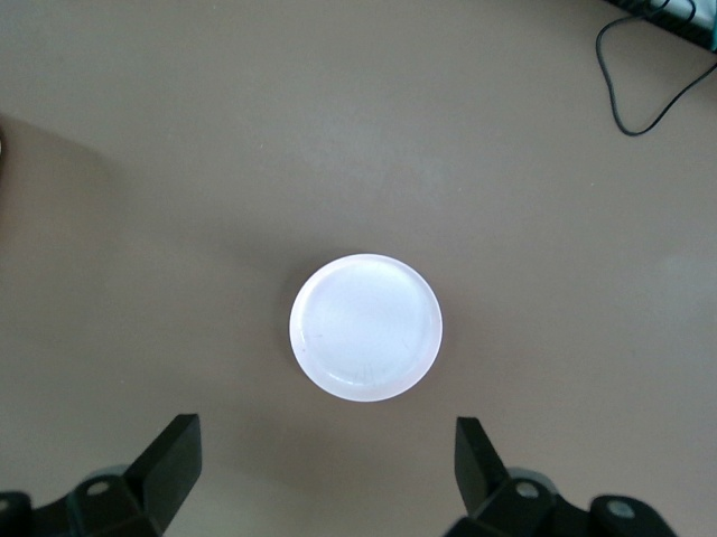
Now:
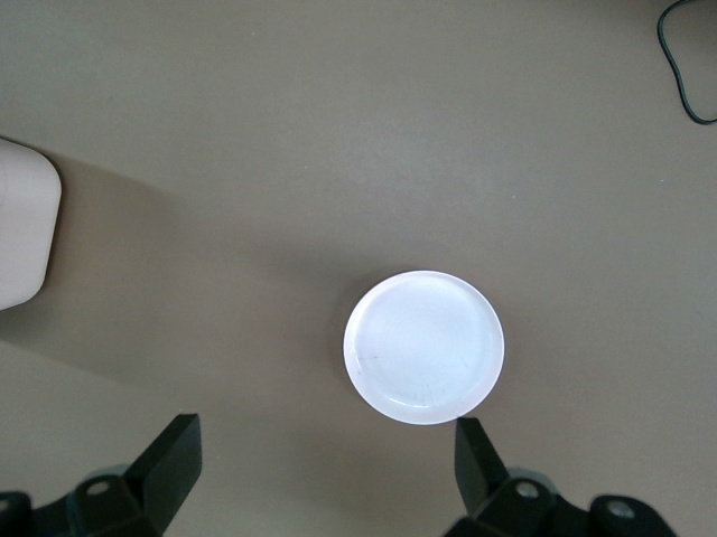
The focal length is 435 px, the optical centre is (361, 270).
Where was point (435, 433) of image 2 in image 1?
[373, 410]
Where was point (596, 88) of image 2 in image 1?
[540, 94]
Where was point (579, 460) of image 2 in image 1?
[505, 438]
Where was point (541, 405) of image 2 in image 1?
[473, 387]
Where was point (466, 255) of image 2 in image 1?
[412, 242]
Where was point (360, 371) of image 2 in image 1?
[304, 349]
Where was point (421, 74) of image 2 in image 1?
[379, 64]
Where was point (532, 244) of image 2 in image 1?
[474, 235]
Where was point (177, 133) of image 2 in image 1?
[131, 101]
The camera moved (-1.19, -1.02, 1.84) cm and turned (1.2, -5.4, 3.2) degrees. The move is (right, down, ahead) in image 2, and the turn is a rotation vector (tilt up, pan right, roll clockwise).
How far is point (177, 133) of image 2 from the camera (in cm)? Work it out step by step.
In image 1: (131, 101)
Lens distortion: small
With the camera's turn undone = (131, 101) rotated by (-1.2, 5.4, -3.2) degrees = (174, 130)
Parallax in x = 174 - 177 = -3 px, too small to triangulate
Estimated depth ≈ 51.1 cm
